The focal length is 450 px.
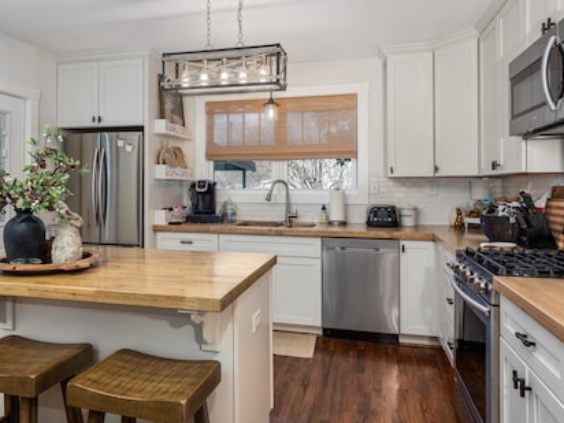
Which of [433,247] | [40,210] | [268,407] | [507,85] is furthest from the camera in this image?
[433,247]

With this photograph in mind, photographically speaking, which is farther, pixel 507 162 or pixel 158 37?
pixel 158 37

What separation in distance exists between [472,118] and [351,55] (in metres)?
1.23

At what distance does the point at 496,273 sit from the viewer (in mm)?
1929

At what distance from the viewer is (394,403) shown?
2.68m

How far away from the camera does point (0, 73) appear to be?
3420 mm

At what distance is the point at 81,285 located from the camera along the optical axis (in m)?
1.55

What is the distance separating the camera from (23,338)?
1.83 m

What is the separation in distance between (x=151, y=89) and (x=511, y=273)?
10.6ft

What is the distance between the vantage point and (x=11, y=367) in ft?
5.03

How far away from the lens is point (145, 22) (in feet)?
10.7

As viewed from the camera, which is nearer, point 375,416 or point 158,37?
point 375,416

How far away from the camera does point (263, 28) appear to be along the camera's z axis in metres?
3.38

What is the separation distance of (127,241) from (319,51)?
7.91ft

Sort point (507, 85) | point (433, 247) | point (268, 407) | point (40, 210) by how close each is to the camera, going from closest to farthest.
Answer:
point (40, 210) → point (268, 407) → point (507, 85) → point (433, 247)

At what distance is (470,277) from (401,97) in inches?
86.2

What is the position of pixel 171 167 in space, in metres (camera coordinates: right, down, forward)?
(-1.03, -0.41, 4.08)

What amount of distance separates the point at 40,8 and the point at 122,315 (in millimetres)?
2411

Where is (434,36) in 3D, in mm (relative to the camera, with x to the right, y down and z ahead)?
(1220, -1414, 3679)

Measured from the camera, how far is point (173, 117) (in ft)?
14.0

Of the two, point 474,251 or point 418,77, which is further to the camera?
point 418,77

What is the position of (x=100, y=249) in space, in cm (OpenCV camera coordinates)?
(-98, 21, 235)

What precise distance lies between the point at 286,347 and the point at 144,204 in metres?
1.73
